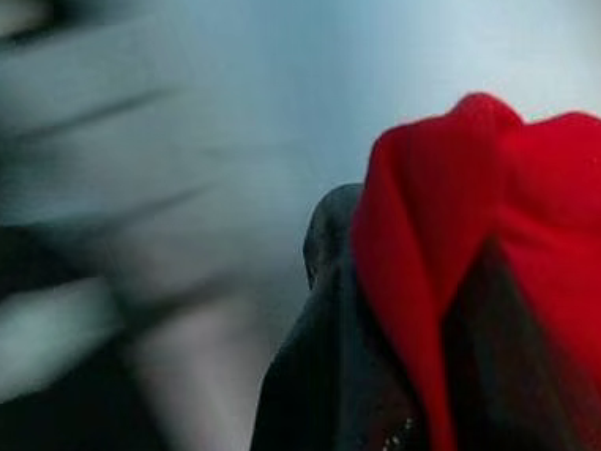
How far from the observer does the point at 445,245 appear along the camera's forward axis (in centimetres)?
6.6

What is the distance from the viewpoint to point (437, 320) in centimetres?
6.3

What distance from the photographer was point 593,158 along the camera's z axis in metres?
0.096

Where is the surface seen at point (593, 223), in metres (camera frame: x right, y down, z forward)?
(0.045, 0.000, 0.095)

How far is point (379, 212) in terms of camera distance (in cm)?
6.8

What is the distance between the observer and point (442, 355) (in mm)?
62

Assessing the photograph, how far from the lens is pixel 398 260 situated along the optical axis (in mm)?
64

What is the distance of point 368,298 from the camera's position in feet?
0.207

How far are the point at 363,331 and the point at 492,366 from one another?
0.041 ft

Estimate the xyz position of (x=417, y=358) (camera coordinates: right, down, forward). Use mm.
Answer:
(11, 12, 59)

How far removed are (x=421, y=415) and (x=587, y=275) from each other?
0.158ft

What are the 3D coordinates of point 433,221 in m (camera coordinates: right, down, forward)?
(0.014, 0.000, 0.067)

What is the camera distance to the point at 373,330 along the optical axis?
0.061 metres

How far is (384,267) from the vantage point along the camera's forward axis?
0.210ft
